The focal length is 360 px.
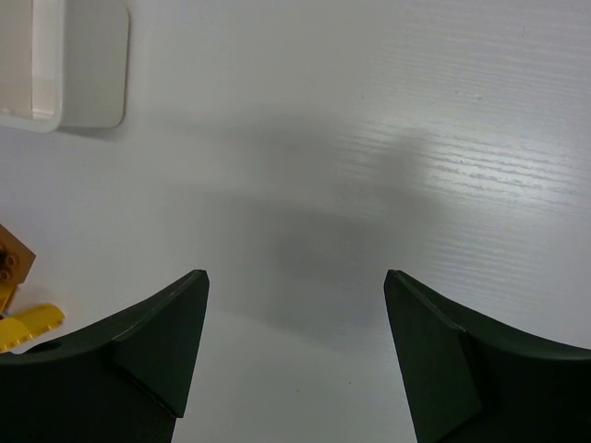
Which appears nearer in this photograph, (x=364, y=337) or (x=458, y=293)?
(x=458, y=293)

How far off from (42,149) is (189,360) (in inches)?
9.98

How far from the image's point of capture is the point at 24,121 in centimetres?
21.1

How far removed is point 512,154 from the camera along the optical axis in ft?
0.652

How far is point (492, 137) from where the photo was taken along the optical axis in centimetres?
20.0

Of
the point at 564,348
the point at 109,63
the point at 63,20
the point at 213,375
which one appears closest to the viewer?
the point at 564,348

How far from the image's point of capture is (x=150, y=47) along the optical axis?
0.805 ft

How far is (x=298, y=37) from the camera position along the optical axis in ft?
0.718

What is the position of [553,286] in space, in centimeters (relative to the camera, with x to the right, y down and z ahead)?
(14.3, 3.4, 20.4)

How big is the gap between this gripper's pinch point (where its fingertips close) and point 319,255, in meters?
0.090

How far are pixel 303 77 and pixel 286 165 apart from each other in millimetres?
54

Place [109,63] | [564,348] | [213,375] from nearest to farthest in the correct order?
[564,348] → [109,63] → [213,375]

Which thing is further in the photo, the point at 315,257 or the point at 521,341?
the point at 315,257

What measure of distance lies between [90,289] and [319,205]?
0.665ft

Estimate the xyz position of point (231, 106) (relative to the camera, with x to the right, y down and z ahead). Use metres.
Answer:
(-0.046, -0.078, 0.237)

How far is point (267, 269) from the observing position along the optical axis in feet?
0.816

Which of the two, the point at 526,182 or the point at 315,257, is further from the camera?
the point at 315,257

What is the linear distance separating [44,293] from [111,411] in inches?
11.66

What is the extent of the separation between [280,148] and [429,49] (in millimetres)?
103

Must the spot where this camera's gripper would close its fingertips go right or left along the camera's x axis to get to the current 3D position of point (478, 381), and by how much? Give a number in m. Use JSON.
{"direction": "right", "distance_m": 0.039}

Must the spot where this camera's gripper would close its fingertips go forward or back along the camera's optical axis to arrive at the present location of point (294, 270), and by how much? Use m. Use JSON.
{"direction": "forward", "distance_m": 0.095}

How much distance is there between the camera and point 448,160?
0.208 metres

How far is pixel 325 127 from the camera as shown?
223 millimetres

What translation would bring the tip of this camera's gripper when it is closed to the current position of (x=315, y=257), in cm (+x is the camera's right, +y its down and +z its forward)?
(1.1, -0.1, 9.0)

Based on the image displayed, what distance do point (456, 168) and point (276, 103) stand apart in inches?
4.55

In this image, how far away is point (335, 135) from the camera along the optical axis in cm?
22.2

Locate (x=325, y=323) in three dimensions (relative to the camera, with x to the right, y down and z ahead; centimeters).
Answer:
(1.6, 6.6, 24.4)
